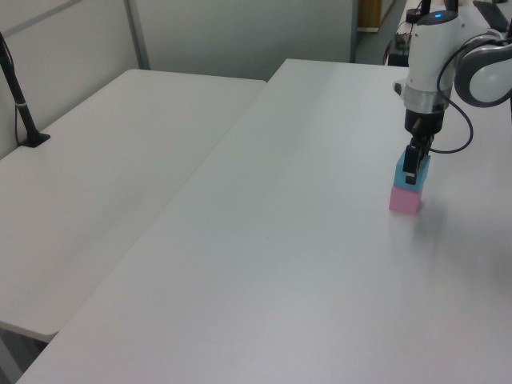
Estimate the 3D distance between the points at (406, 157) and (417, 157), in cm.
2.1
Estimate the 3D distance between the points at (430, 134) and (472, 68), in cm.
20.2
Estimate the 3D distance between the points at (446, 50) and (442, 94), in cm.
8.8
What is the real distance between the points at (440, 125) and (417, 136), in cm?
5.0
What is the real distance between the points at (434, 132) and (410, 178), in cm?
11.3
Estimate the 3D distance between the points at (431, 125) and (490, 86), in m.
0.180
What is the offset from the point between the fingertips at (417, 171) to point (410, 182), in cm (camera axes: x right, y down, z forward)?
-3.0, 2.4, -4.3
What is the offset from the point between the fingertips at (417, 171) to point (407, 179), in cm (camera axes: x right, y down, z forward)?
-3.5, 1.9, -4.3
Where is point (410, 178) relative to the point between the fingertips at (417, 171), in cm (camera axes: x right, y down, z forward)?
-3.1, 1.8, -4.8
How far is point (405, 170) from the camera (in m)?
1.024
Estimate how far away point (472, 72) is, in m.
0.818
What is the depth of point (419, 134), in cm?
100.1
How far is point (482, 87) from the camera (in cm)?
81.8
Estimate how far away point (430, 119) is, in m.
0.977
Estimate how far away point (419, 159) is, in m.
1.030
